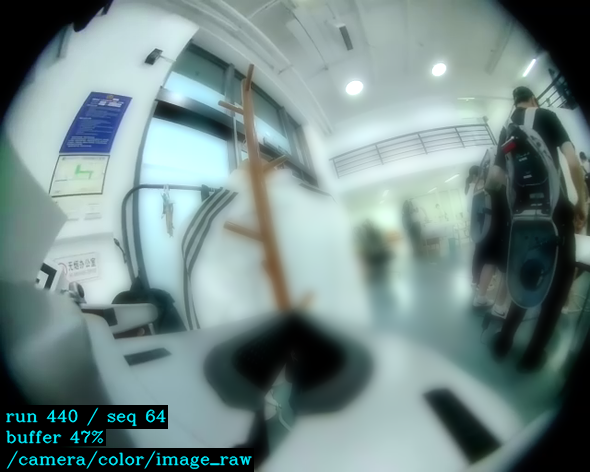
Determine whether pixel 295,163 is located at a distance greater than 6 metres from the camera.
no
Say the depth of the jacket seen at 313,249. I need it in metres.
0.38 metres
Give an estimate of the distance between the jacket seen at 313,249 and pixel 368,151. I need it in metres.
5.09 metres
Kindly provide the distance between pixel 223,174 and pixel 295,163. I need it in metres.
1.70 metres
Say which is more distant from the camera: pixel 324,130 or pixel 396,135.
pixel 324,130
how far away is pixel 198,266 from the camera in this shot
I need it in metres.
0.26 metres
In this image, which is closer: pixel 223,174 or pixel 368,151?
pixel 223,174
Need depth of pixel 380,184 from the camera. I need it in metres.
3.99 metres
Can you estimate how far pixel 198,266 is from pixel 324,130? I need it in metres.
5.66 metres
